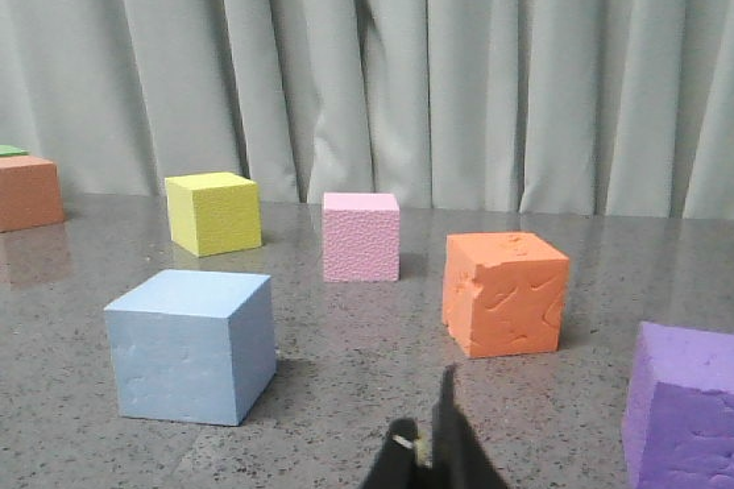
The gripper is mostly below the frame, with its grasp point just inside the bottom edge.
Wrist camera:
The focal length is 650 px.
side offset from the fingertips to the purple cube near column 718, row 418	4.4in right
fingertip plane to the purple cube near column 718, row 418	4.7in
